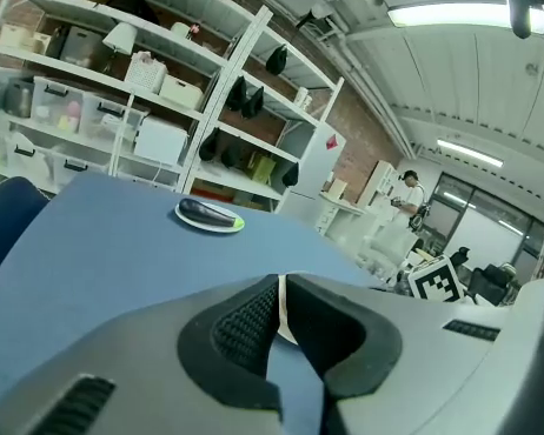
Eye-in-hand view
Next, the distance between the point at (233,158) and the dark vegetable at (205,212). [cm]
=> About 101.7cm
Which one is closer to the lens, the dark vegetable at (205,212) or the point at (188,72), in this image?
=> The dark vegetable at (205,212)
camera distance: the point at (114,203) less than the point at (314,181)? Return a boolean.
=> True
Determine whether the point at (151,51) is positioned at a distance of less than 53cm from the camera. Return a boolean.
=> False
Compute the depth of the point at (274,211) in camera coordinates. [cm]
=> About 188.5cm
